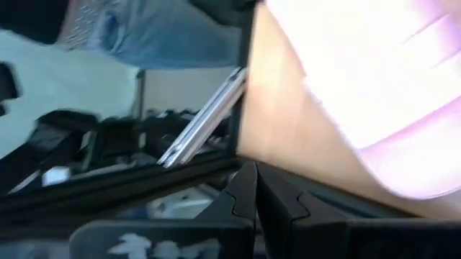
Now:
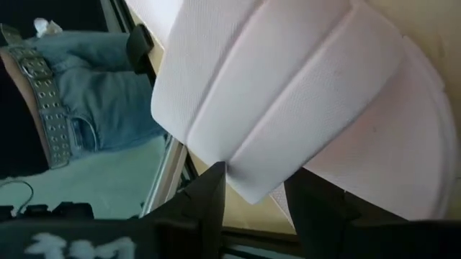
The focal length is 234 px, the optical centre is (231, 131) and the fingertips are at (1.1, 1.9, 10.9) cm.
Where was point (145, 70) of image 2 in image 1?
[246, 10]
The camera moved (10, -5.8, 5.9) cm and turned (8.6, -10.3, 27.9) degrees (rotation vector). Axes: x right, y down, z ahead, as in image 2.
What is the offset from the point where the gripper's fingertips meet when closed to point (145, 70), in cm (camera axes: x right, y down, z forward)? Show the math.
In image 1: (246, 10)
Lens distortion: small
Without the rotation = (246, 10) rotated by (-8.6, 10.3, -27.9) degrees = (238, 47)
Disparity in x = 238 - 145 = 93 px
Pixels from centre = 238 - 231 = 7 px
Depth = (focal length · move right - pixels from centre · move ahead) / disparity = (234 · 10 - 7 · 5.9) / 93 = (2340 - 41.3) / 93 = 2298.7 / 93 = 24.7 cm
Right of the camera = (x - centre x) · depth / focal length = (145 - 231) · 24.7 / 234 = -9.1 cm
Down from the camera = (y - centre y) · depth / focal length = (70 - 131) · 24.7 / 234 = -6.4 cm
From the fingertips = (right, down, depth) - fingertips = (-9.1, -6.4, 24.7) - (1.1, 1.9, 10.9) = (-10.2, -8.3, 13.8) cm
If I closed now, would that point be between the fingertips? no
